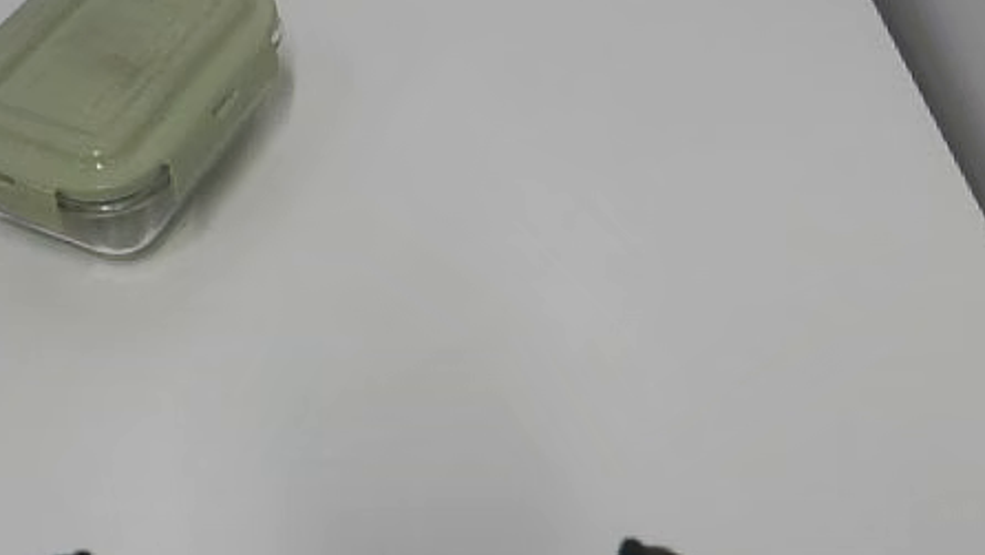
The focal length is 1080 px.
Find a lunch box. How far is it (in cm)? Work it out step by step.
Pixel: (102, 93)
Edges: (14, 13), (214, 169)
Size in the image = sqrt((214 - 14)^2 + (169 - 13)^2) = 254 px
Real size: about 10.6 cm
Distance = focal length * real size / size in the image = 1080 * 10.6 / 254 = 45.1 cm
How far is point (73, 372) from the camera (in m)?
0.418
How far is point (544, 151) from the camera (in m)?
0.489
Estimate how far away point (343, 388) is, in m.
0.415
